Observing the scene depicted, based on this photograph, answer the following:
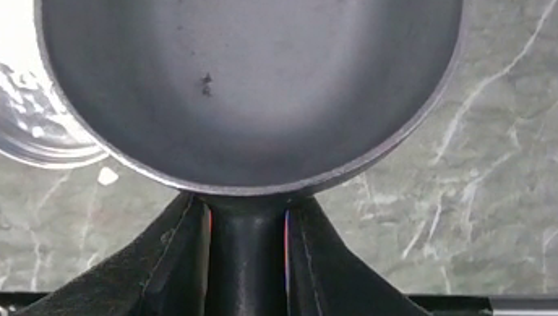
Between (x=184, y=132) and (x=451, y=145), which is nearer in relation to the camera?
(x=184, y=132)

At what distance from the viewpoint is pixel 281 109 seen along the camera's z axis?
0.506 feet

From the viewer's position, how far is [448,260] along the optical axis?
1.130 ft

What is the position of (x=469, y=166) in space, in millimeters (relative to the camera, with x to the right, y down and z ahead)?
(85, 3, 316)

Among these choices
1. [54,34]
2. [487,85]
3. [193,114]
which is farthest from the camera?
[487,85]

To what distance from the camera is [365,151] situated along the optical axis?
0.415ft

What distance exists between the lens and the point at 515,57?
11.28 inches

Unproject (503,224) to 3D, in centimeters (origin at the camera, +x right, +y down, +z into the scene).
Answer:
(10.5, 3.1, 33.1)

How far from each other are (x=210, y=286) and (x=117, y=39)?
70 mm

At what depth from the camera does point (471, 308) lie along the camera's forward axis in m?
0.361

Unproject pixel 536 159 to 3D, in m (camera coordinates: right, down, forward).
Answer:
(0.113, 0.000, 0.311)

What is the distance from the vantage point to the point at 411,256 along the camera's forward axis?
0.345 metres

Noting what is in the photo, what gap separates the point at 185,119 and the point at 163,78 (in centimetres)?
1.0

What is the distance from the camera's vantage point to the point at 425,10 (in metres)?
0.139

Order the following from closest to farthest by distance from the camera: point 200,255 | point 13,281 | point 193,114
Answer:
point 200,255
point 193,114
point 13,281

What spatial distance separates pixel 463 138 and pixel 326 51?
0.169m

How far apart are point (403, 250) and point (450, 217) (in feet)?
0.094

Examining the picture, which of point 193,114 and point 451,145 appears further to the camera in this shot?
point 451,145

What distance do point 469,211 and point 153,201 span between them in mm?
148

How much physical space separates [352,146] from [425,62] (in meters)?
0.021

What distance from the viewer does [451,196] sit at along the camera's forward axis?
1.065 ft

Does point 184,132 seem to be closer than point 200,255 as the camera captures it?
No

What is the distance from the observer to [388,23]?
0.149 metres
